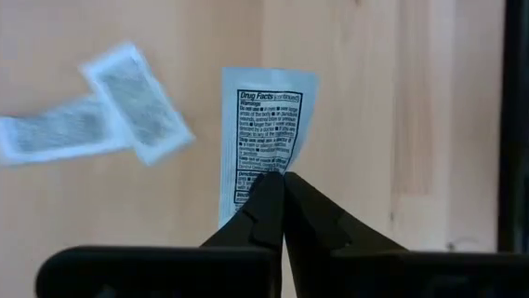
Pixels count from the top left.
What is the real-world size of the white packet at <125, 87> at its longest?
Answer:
About 62 mm, I think.
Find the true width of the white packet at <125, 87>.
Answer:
27 mm
